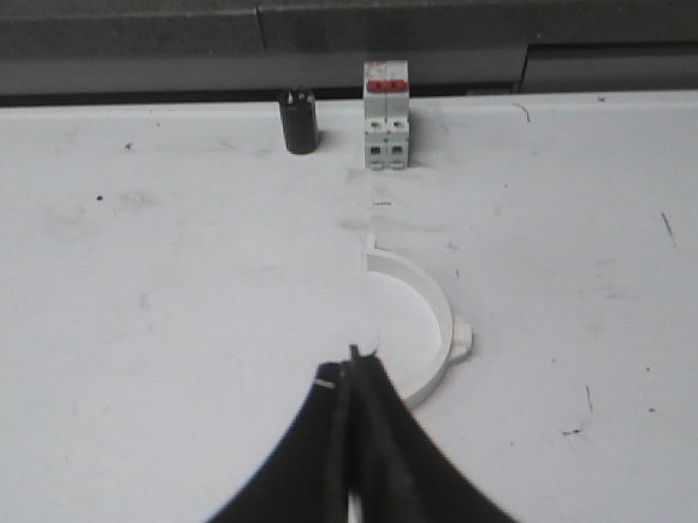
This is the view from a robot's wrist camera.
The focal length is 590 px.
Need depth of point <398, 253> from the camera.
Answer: 43.8 cm.
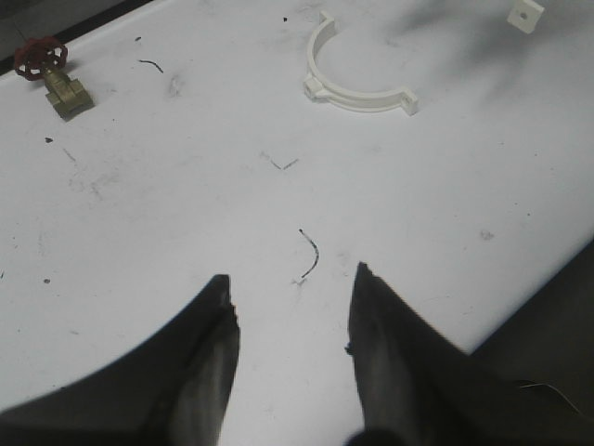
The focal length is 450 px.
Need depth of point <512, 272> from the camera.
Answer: 35.0 cm.
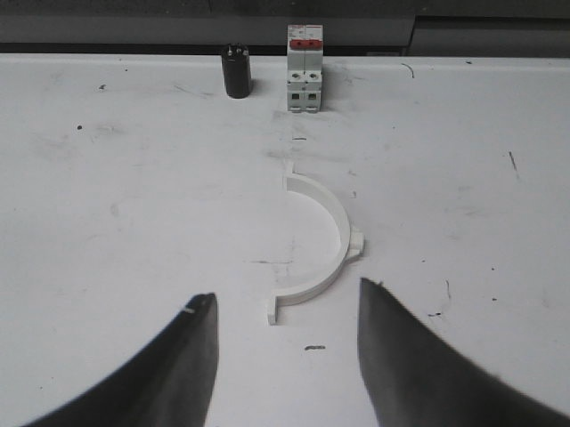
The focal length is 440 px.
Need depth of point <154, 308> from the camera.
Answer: 35.2 cm.
